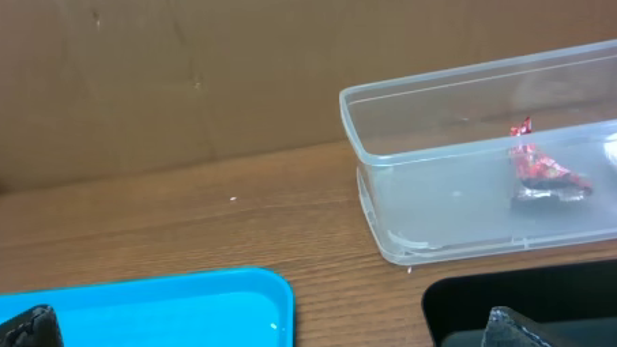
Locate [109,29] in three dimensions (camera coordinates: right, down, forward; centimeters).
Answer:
(-25.9, -18.8, 55.2)

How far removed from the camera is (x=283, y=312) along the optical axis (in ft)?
1.14

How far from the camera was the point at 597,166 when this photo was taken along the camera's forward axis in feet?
1.15

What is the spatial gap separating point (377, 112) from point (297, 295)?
231 mm

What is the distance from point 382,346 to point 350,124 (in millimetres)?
189

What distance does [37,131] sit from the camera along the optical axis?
626 millimetres

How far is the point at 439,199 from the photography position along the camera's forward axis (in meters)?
0.35

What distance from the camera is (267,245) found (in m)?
0.44

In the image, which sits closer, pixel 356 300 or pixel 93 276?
pixel 356 300

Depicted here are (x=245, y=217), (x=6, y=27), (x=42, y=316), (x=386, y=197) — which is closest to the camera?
(x=42, y=316)

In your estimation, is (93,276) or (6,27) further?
(6,27)

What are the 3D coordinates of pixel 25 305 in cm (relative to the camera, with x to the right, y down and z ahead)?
(-27.1, 12.7, 39.9)

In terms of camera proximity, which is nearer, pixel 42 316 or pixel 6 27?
pixel 42 316

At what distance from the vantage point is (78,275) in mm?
446

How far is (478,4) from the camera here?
0.55 meters

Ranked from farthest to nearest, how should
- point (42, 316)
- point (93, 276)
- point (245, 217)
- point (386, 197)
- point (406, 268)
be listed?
point (245, 217) > point (93, 276) > point (406, 268) > point (386, 197) > point (42, 316)

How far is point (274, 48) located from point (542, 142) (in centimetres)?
35.1

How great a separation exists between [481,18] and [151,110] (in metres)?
0.45

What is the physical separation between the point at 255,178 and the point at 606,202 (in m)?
0.37

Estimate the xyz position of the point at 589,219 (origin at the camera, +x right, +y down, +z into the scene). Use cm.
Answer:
(22.5, 3.7, 37.6)

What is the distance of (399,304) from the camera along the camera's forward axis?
34.7 cm

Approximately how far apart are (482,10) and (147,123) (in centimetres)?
46.5

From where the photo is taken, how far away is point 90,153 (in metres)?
0.65
